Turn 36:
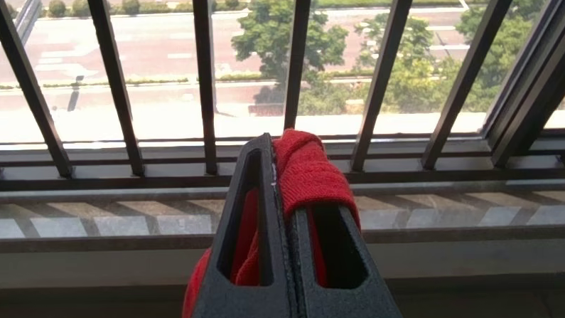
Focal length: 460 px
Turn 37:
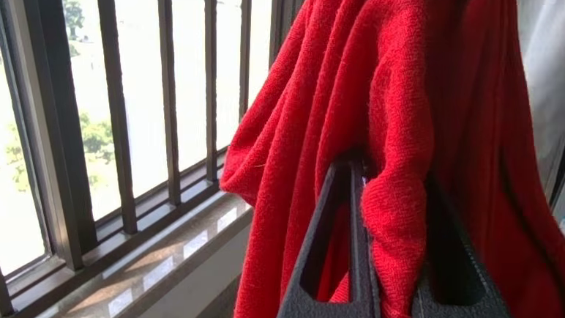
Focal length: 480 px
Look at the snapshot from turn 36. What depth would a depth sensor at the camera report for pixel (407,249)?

The z-distance from the camera to pixel (407,249) is 92.0cm.

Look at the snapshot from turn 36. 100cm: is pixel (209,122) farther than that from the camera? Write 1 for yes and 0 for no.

0

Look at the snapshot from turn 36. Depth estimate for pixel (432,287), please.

From the look of it, pixel (432,287) is 104.8cm from the camera.

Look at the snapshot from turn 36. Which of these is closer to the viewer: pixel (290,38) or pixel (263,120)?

Measured from the camera, the closer of pixel (290,38) and pixel (263,120) is pixel (290,38).

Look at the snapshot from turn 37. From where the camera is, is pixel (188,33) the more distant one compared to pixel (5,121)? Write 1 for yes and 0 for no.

1

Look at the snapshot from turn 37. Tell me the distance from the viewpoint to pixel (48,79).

The camera is separated from pixel (48,79) by 79.1cm.

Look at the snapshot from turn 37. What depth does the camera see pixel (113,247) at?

Pixel (113,247) sits 95.9cm from the camera.

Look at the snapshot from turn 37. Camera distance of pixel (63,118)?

From the look of it, pixel (63,118) is 83.3cm from the camera.

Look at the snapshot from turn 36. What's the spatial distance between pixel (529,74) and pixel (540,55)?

The distance of pixel (529,74) from pixel (540,55) is about 3.7cm.

